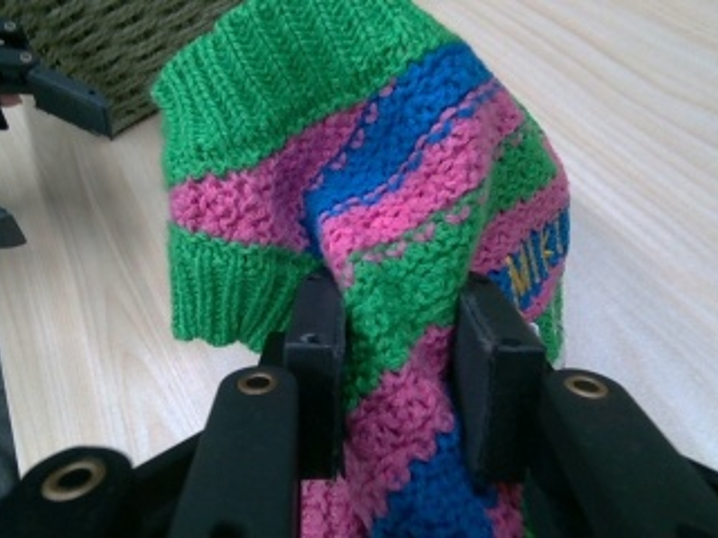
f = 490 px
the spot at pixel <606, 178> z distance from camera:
23 centimeters
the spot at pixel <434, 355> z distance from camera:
9 centimeters
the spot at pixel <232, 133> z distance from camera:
9 centimeters
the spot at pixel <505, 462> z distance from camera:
8 centimeters
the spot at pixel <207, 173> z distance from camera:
9 centimeters
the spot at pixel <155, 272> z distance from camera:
27 centimeters
